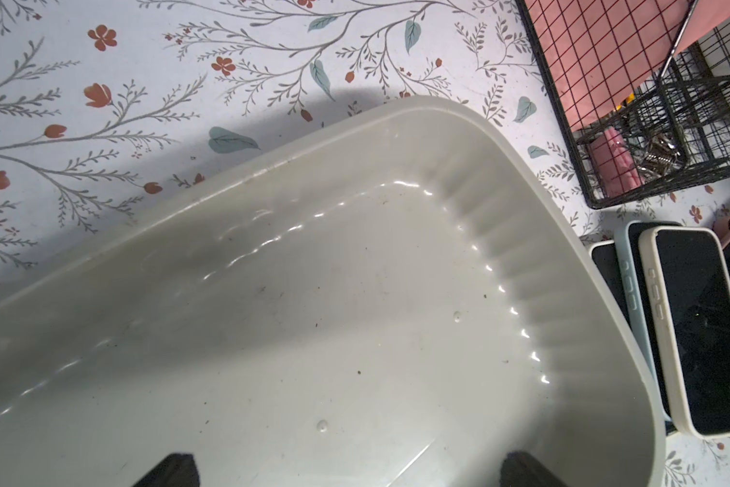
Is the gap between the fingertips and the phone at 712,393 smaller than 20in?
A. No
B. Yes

B. Yes

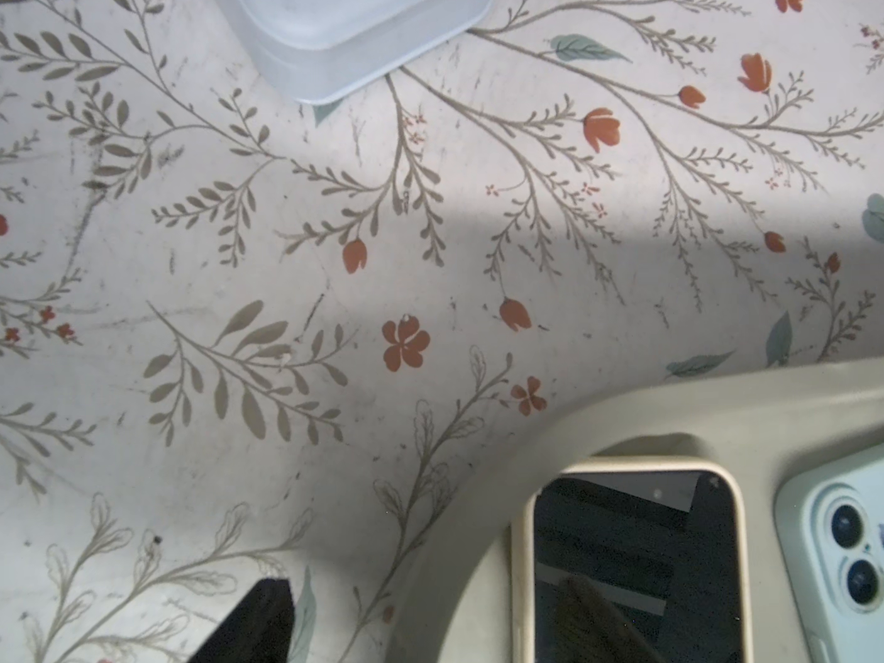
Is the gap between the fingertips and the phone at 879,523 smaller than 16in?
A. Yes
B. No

A. Yes

